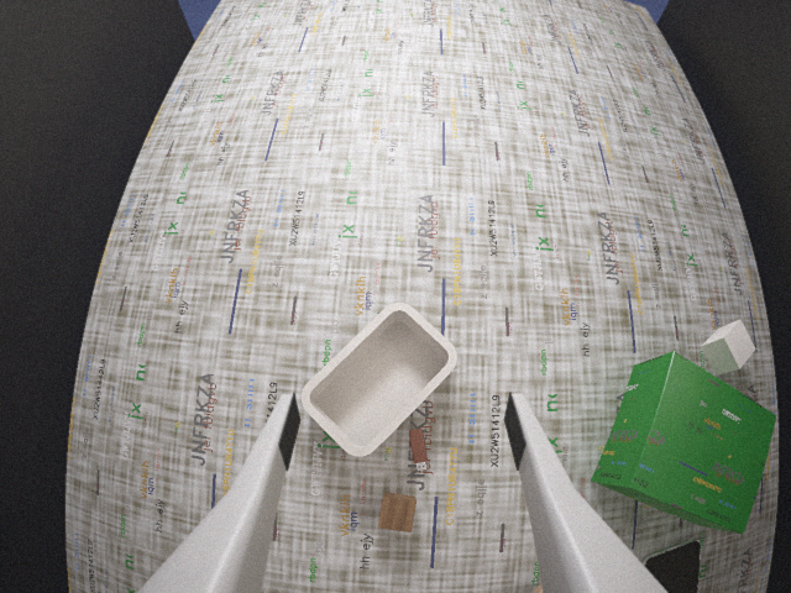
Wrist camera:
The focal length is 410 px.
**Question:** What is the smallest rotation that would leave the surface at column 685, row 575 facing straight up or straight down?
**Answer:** approx. 0°

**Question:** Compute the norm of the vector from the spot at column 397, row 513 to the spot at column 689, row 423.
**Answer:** approx. 249mm

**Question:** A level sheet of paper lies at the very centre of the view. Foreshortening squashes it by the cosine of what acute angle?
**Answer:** approx. 19°

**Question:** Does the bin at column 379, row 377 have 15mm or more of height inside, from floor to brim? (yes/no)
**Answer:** yes

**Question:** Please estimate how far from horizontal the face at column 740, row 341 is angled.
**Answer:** approx. 0°

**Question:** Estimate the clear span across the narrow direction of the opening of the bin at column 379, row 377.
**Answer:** approx. 59mm

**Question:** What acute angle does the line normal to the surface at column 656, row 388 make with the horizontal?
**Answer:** approx. 1°

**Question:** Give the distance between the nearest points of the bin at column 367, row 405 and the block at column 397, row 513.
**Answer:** approx. 36mm

